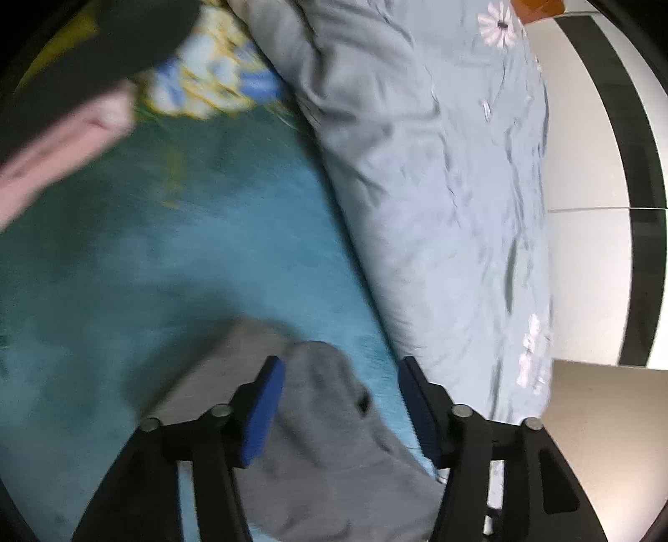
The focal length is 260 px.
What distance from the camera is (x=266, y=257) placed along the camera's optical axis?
169mm

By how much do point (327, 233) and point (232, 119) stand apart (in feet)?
0.384

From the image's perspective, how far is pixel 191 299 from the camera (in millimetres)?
140

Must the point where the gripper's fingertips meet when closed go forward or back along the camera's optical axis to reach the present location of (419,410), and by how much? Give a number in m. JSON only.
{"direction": "back", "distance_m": 0.047}

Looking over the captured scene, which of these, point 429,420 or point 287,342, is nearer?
point 429,420

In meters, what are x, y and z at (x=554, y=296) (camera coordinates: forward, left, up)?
(0.620, -0.711, -0.016)

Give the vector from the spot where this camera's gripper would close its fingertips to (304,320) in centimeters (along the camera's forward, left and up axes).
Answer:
(5.6, 2.3, 1.4)

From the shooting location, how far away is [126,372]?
0.112 meters

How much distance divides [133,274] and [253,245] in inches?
3.22

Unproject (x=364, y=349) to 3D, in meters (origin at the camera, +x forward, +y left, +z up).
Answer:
(0.218, -0.024, -0.050)

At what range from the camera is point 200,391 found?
12.8 cm

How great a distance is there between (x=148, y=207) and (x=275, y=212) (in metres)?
0.089

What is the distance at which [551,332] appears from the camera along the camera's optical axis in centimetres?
63.6

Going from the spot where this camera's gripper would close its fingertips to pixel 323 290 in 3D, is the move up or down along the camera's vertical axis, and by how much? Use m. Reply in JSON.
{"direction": "up", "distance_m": 0.035}

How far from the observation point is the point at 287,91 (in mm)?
161

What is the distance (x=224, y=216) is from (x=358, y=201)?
0.093m

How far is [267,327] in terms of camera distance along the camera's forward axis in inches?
6.60

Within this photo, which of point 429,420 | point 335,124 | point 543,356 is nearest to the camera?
point 429,420

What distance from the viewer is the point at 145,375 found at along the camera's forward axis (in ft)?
0.394

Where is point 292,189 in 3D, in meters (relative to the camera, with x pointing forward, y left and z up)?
(0.178, 0.033, 0.075)

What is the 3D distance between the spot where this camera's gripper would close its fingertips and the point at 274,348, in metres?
0.050

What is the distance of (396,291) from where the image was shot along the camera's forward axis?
0.671 ft

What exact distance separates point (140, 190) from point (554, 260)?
3.177 feet

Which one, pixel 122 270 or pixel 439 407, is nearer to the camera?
pixel 439 407

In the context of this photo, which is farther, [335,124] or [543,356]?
[543,356]

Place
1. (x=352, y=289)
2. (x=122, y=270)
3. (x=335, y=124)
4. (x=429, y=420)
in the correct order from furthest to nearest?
(x=352, y=289)
(x=335, y=124)
(x=122, y=270)
(x=429, y=420)

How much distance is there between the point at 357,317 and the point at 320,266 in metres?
0.054
